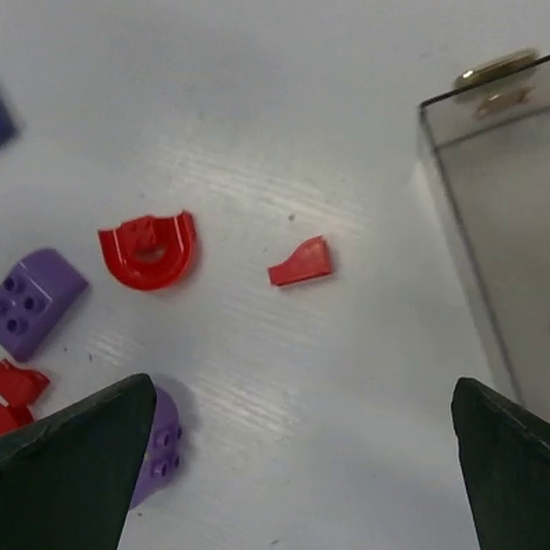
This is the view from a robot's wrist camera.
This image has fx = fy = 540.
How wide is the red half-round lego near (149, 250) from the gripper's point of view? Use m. About 0.048 metres
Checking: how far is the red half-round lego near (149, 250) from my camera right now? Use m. About 0.293 metres
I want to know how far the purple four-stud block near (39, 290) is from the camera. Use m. About 0.295 metres
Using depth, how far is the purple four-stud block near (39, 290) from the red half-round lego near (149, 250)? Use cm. About 6.5 centimetres
